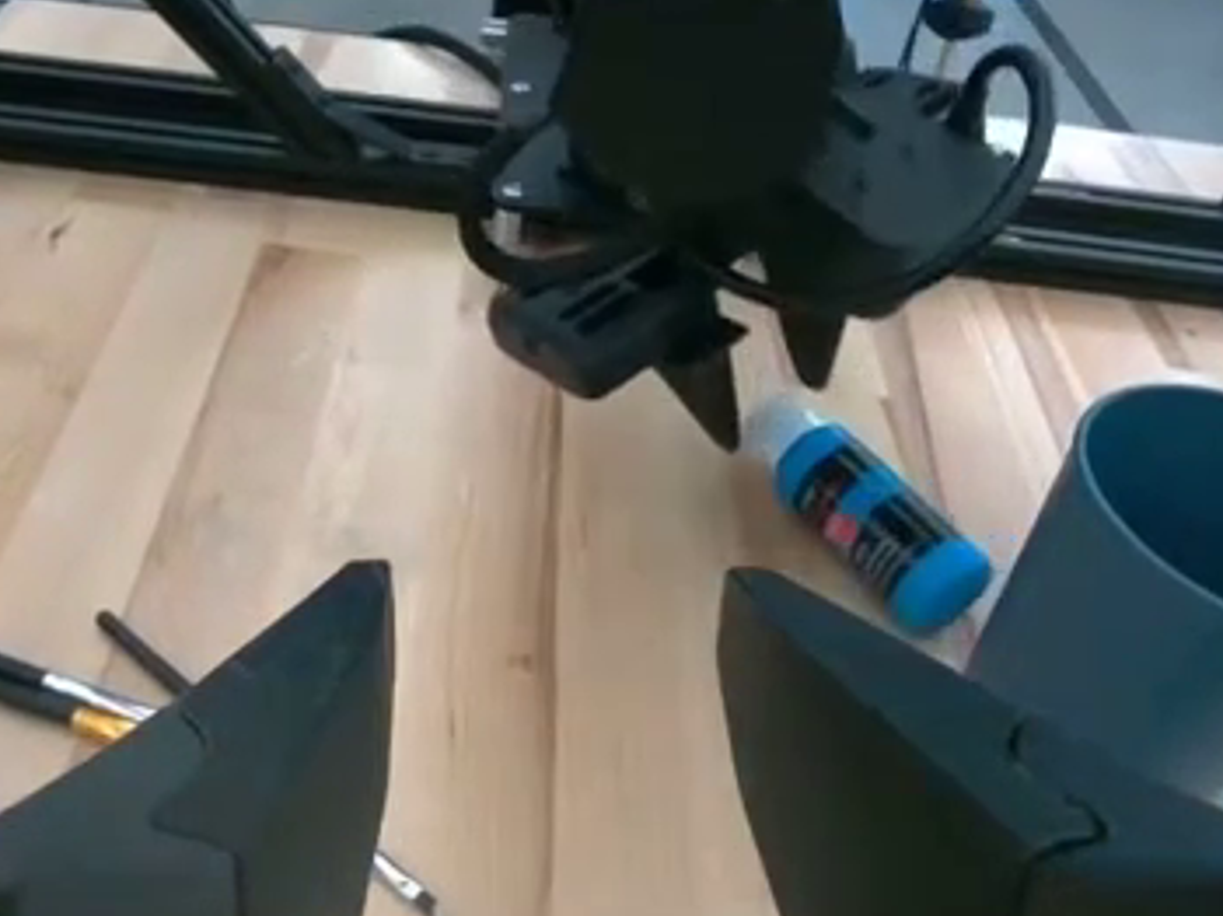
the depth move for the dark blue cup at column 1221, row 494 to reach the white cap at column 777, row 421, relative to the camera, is farther
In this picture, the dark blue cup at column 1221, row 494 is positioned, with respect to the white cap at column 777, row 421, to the right.
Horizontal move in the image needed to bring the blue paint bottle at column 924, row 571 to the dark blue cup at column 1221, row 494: right.
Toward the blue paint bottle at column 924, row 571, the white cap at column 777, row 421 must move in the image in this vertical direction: down.
